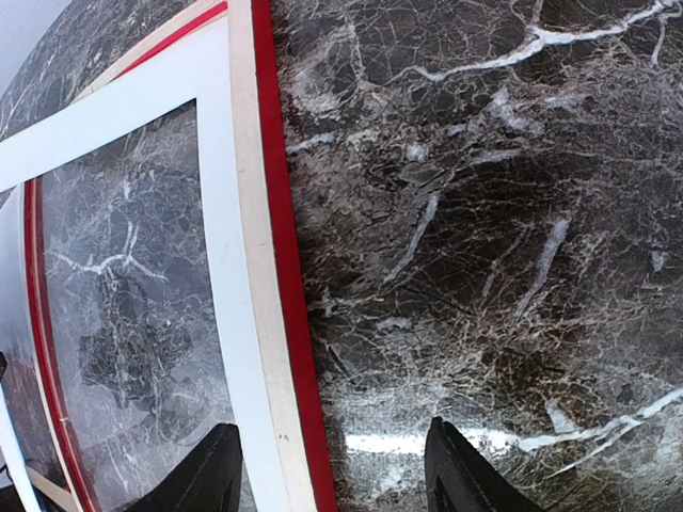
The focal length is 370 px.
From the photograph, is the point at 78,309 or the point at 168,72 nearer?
the point at 168,72

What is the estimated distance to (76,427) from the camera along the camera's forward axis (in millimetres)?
287

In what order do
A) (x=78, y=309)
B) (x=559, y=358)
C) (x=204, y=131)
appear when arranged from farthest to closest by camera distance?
(x=78, y=309), (x=204, y=131), (x=559, y=358)

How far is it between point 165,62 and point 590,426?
307mm

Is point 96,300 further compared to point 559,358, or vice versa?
point 96,300

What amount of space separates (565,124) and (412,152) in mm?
66

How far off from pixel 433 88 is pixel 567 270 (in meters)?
0.093

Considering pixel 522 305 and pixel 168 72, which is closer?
pixel 522 305

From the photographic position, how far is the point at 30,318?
0.999ft

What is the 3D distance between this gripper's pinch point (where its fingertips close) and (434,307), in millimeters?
72

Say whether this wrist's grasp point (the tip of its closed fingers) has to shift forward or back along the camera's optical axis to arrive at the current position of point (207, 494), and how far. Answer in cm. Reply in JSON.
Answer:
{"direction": "back", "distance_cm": 2.6}

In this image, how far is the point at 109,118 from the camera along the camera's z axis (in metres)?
0.233

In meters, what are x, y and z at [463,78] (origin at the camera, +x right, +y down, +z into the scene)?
(0.056, -0.076, 0.136)

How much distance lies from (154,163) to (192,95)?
0.051 meters

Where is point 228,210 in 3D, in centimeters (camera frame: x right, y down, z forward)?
(-5.4, -2.4, 18.7)

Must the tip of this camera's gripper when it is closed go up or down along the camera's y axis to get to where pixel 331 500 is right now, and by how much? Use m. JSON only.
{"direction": "down", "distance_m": 0.073}

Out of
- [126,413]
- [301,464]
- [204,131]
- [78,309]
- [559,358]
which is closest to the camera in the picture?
[559,358]

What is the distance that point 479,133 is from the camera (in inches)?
5.30

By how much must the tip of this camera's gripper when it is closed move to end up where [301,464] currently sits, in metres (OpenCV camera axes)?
(-0.014, 0.043, 0.056)

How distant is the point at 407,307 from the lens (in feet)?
0.488

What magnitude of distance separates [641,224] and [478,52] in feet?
0.323

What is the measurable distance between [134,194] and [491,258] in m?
0.221

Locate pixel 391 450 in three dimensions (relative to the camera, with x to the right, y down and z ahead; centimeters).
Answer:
(2.7, 9.0, 15.2)

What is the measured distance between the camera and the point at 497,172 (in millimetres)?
132

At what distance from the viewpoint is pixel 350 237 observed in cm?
15.9

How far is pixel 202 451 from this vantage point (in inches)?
2.92

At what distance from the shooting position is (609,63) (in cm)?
10.8
